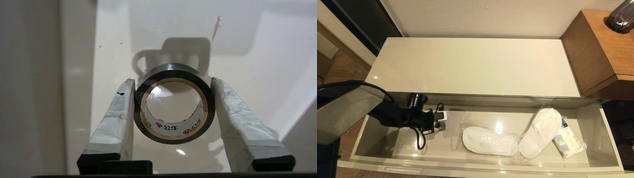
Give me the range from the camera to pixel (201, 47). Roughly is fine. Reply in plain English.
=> Close to 15 centimetres.
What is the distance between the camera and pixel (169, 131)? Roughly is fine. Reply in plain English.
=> Looks like 16 centimetres.
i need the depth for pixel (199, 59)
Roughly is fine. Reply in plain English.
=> 16 centimetres or so.
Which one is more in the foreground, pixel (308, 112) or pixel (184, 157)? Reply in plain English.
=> Pixel (308, 112) is in front.
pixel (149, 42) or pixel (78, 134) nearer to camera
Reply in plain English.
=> Pixel (149, 42) is closer to the camera.
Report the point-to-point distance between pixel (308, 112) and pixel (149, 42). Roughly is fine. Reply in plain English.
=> Roughly 19 centimetres in a straight line.
